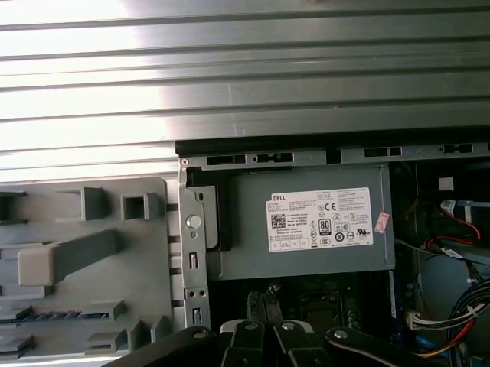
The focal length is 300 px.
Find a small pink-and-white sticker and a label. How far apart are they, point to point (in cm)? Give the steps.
Small pink-and-white sticker: pixel (381, 223), depth ≈ 22.3 cm
Label: pixel (325, 218), depth ≈ 22.3 cm
Offset across the image ≈ 4.2 cm
Depth offset = 22.3 - 22.3 = 0.0 cm
Distance = sqrt(offset across the image^2 + depth offset^2) = sqrt(4.2^2 + 0.0^2) = 4.2 cm
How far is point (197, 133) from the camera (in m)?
0.38
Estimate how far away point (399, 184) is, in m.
0.38
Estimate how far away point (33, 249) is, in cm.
23.2
